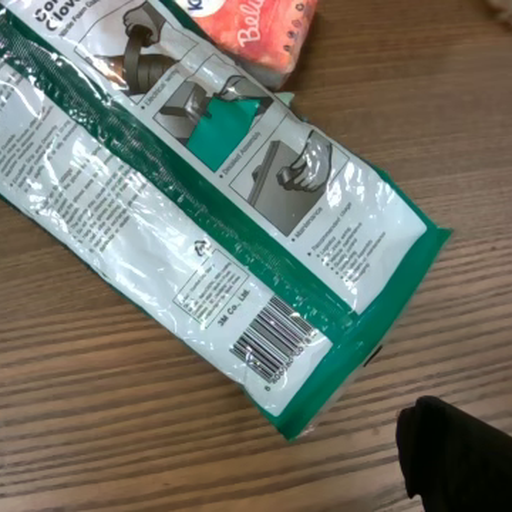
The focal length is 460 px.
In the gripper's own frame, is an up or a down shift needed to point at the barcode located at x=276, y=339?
Down

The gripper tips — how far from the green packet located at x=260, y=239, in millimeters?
~140 millimeters

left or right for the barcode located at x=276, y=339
Right

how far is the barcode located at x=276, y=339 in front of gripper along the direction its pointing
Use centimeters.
~11.9 centimeters

